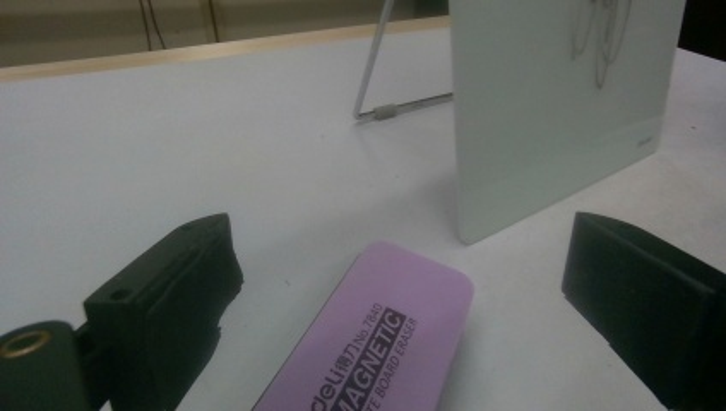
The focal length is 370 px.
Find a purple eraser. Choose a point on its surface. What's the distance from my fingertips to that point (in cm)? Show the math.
Where the fingertips would meet: pixel (394, 230), depth: about 11.4 cm
Purple eraser: pixel (368, 362), depth: about 12.6 cm
Ahead = object depth - fingertip depth = 12.6 - 11.4 = 1.2 cm
Right of the fingertips: about -0.8 cm
Down from the fingertips: about 4.6 cm
Total distance = sqrt(ahead^2 + right^2 + down^2) = sqrt(1.2^2 + (-0.8)^2 + 4.6^2) = 4.8 cm
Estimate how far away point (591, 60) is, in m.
0.219
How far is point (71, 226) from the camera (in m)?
0.202
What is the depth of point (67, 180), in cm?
22.9
